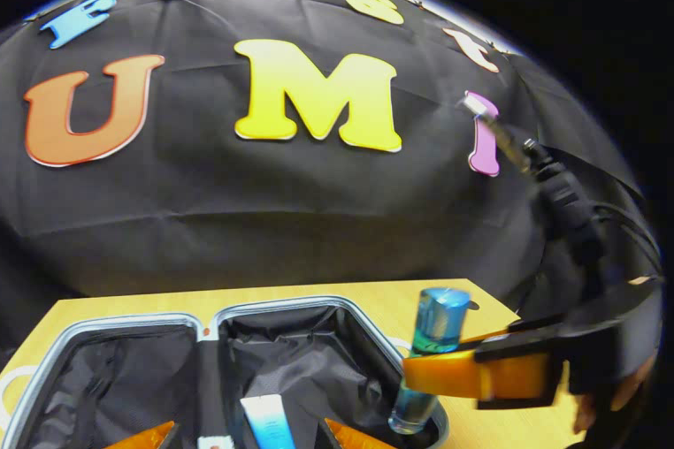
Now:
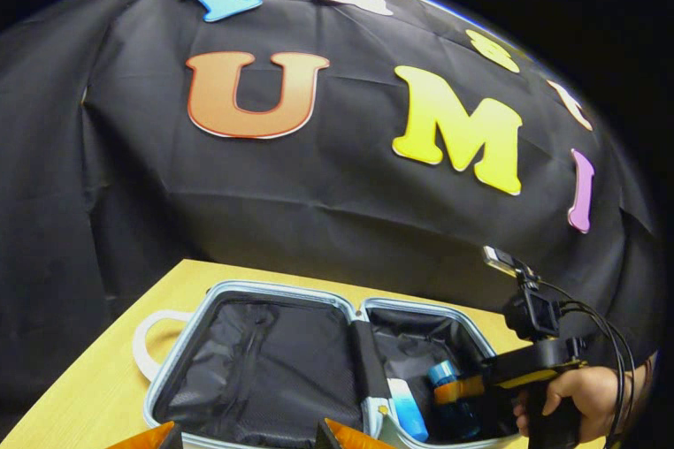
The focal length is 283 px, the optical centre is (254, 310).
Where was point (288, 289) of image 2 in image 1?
[138, 318]
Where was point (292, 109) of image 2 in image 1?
[124, 118]
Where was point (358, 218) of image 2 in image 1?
[212, 218]
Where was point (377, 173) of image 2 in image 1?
[224, 164]
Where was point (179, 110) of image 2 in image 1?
[18, 148]
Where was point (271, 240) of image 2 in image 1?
[129, 262]
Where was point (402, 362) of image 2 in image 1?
[274, 373]
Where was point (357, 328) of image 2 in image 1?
[202, 350]
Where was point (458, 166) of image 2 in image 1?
[318, 134]
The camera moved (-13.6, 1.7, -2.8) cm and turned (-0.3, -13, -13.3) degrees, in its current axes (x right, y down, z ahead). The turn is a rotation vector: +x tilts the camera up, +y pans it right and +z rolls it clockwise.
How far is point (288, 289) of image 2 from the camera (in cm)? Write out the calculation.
Match in image 1: (138, 318)
Lens distortion: too large to triangulate
Depth by eye ≈ 44.3 cm
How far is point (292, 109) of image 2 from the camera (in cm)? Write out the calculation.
Match in image 1: (124, 118)
Lens distortion: too large to triangulate
Depth by eye ≈ 44.2 cm
